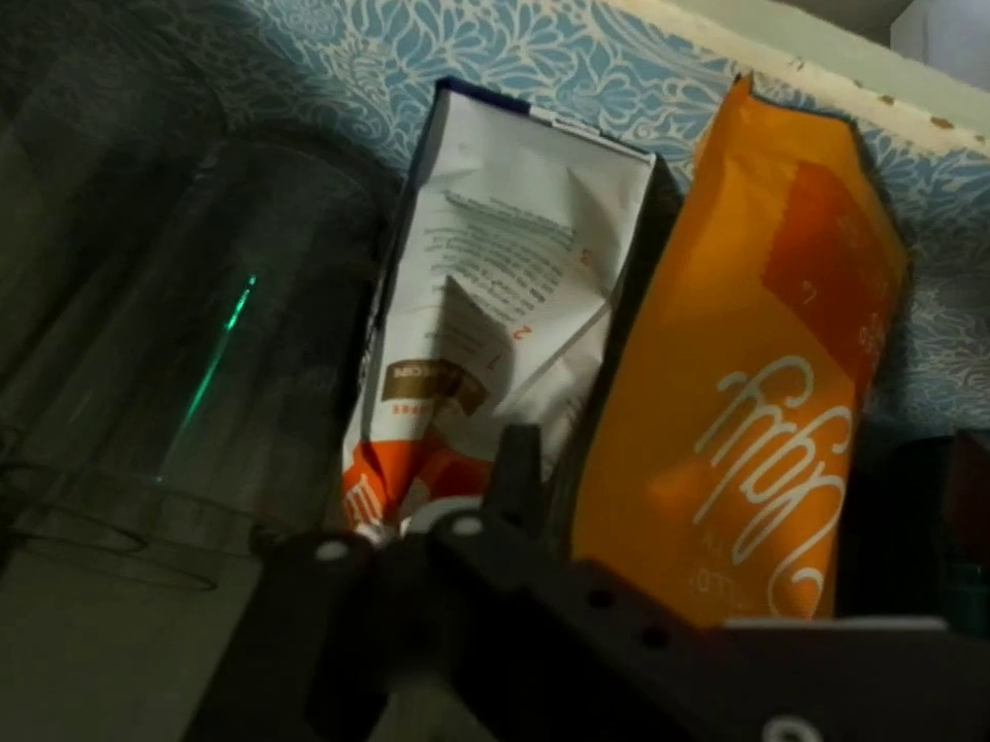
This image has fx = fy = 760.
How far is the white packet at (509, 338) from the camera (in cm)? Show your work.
Actual span: about 6.6 cm
Edges: (377, 295), (598, 367)
Span in the image = sqrt((598 - 377)^2 + (367 - 295)^2) = 232 px
Distance from the camera = focal length * actual span / span in the image = 760 * 6.6 / 232 = 21.6 cm
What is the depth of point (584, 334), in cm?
22.2
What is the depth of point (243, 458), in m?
0.23
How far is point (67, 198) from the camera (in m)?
0.24
